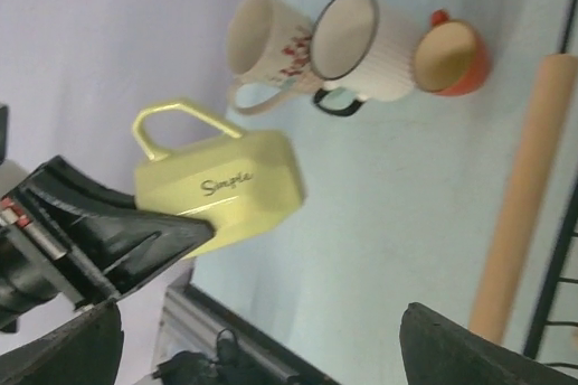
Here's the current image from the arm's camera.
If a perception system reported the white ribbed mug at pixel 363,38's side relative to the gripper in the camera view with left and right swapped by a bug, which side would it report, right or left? Left
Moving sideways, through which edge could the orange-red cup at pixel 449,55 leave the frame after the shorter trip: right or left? Right
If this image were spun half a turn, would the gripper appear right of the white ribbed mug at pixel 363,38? Yes
